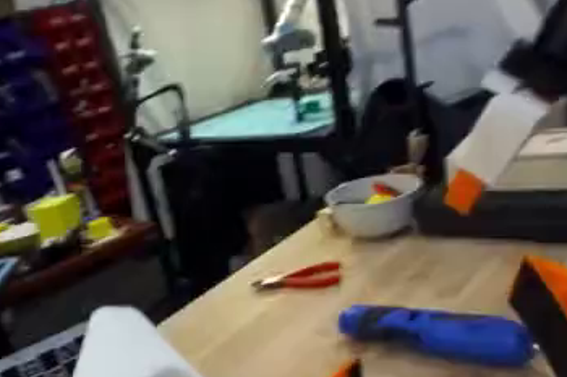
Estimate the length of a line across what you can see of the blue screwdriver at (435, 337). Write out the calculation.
Real size: about 4.5 cm
Endpoints: (433, 356), (438, 311)
Size in pixels = sqrt((438 - 433)^2 + (356 - 311)^2) = 45 px
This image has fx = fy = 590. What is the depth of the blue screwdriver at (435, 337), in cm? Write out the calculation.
Depth = focal length * real size / size in pixels = 590 * 4.5 / 45 = 59.0 cm
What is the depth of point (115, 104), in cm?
388.6
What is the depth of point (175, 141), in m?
3.123
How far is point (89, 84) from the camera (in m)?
3.824
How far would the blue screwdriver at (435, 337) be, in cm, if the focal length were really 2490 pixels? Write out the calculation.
Depth = focal length * real size / size in pixels = 2490 * 4.5 / 45 = 249.0 cm
